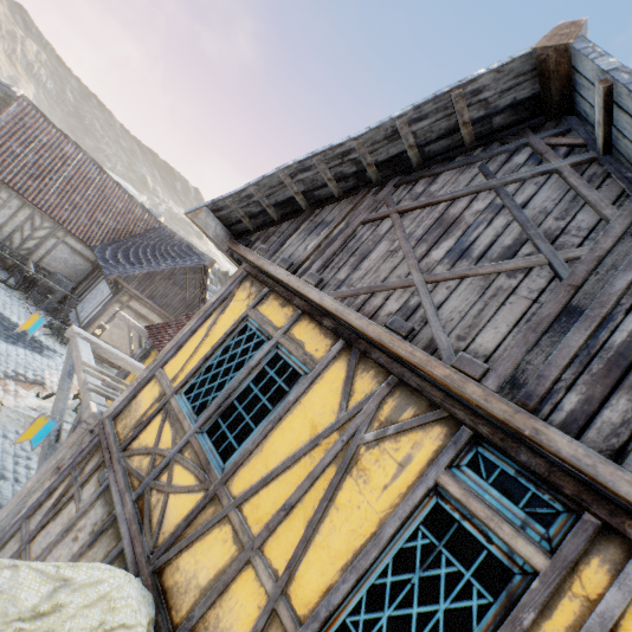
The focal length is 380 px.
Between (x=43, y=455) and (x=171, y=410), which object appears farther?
(x=43, y=455)

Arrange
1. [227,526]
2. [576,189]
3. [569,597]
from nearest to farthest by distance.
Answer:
[569,597]
[576,189]
[227,526]

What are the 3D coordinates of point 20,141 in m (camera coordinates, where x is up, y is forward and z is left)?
(7.22, 15.61, 12.23)

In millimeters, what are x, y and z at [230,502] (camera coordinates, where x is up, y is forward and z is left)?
(-1660, 3353, 764)

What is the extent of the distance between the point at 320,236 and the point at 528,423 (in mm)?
2985

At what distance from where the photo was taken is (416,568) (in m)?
2.40

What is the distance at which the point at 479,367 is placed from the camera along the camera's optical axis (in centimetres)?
260

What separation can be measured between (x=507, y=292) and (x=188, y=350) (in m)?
3.90

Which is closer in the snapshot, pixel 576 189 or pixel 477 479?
pixel 477 479

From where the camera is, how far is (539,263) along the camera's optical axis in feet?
9.34

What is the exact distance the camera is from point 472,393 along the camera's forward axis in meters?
2.53

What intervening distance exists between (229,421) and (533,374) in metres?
2.85

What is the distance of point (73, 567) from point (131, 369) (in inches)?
234

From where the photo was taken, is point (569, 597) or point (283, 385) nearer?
point (569, 597)

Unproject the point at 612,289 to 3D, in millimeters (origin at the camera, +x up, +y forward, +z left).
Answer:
(171, 2461, -1911)

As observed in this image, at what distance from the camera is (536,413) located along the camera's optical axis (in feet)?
7.59

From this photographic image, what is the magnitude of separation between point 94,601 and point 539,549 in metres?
2.96

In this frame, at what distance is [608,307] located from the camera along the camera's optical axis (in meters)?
2.41

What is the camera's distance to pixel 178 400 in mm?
4556

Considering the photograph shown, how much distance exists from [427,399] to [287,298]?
2161mm

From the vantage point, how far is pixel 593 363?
231cm

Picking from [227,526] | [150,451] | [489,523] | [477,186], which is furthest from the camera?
[150,451]

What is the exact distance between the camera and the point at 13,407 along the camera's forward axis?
8.99 m
